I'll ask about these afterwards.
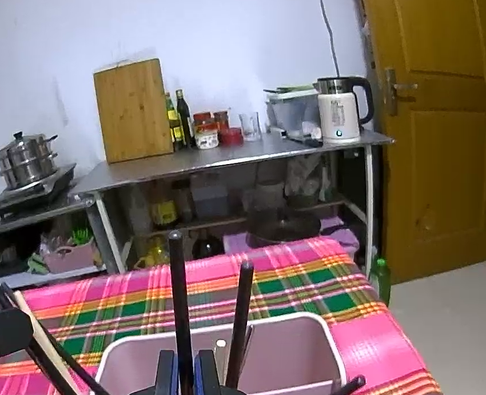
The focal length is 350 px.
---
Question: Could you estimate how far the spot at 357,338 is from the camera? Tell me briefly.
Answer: Estimated at 36.7 cm.

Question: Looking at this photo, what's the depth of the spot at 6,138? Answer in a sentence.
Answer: That's 145.3 cm.

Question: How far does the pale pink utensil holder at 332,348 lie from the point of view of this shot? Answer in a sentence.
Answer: The depth is 18.8 cm.

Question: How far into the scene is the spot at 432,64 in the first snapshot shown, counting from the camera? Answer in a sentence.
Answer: Its depth is about 126.3 cm.

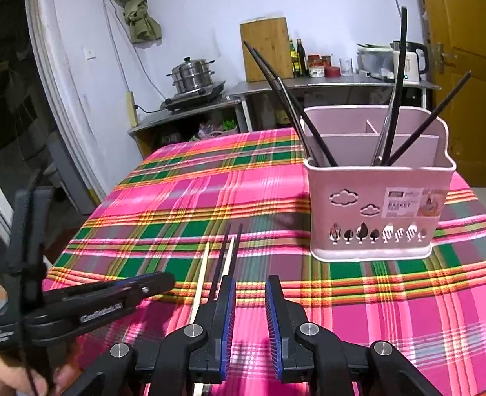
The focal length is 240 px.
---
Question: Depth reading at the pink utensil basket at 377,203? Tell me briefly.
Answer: Looks like 19.2 cm.

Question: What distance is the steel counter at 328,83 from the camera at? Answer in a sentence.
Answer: The camera is 107.9 cm from the steel counter at 328,83.

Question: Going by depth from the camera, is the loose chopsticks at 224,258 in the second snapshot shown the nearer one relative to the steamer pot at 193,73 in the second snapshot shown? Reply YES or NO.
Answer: YES

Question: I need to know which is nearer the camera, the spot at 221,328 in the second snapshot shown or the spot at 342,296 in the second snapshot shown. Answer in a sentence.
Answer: The spot at 221,328 in the second snapshot shown is nearer.

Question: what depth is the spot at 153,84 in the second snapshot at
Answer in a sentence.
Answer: Its depth is about 157.9 cm.

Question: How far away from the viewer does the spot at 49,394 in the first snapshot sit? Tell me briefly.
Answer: 32.0 cm, roughly.

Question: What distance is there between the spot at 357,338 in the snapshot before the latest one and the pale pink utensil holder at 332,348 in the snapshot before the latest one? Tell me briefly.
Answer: Approximately 20.8 cm.

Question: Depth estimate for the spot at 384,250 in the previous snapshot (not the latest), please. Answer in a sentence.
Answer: The spot at 384,250 in the previous snapshot (not the latest) sits about 148.9 cm away.

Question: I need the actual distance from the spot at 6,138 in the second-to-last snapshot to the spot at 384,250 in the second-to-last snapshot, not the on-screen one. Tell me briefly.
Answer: Approximately 186.8 cm.

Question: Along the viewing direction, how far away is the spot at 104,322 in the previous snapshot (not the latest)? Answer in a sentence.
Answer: It's about 45.3 cm away.

